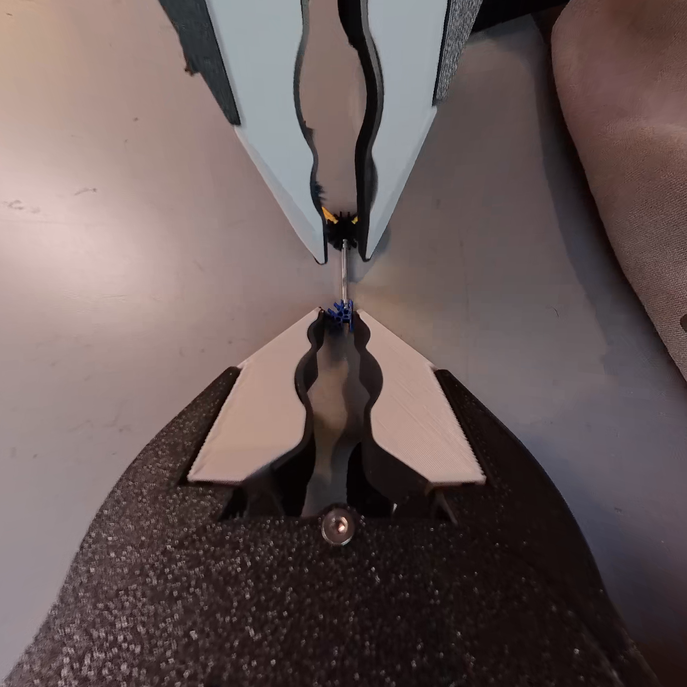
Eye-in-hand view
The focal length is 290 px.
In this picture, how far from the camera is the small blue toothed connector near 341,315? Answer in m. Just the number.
0.152
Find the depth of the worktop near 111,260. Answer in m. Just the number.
0.158
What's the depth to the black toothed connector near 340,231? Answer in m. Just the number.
0.161
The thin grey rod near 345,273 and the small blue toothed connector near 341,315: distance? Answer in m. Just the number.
0.025
